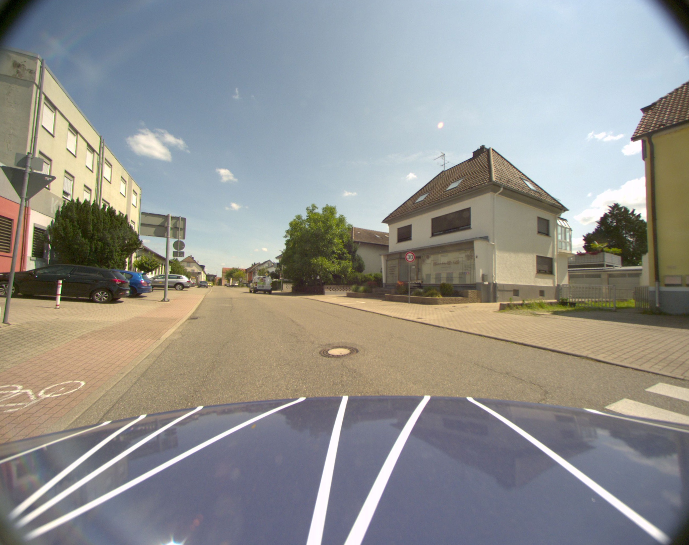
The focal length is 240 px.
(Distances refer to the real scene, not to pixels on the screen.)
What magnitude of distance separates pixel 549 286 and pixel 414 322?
1640 cm

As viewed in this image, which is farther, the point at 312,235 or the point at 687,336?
the point at 312,235

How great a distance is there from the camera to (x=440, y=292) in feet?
48.4

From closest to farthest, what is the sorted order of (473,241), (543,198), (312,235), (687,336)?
(687,336), (473,241), (543,198), (312,235)

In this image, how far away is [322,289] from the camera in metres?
25.0

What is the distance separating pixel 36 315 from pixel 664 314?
70.6 ft

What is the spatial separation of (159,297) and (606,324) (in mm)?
21587

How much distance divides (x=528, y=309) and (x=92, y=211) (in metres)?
23.0

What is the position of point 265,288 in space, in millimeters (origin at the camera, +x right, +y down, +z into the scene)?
(-8202, 1299, 24600)

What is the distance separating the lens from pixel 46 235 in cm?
1292

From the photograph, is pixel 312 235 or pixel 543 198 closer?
pixel 543 198

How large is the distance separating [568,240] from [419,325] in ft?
67.5

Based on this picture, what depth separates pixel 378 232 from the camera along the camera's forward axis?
3634cm

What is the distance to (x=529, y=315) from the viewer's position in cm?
936

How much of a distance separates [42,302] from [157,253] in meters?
29.1

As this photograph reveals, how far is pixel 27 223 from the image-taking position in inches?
450

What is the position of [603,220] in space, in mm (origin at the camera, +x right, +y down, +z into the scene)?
(61993, -13052, 58240)

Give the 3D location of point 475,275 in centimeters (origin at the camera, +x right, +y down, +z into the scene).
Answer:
(822, 0, 1537)

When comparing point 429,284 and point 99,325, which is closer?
point 99,325

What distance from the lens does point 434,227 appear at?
1918 cm

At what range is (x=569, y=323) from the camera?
766 centimetres

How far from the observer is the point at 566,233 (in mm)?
20122

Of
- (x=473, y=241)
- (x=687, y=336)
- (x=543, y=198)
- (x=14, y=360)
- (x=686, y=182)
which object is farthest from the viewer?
(x=543, y=198)
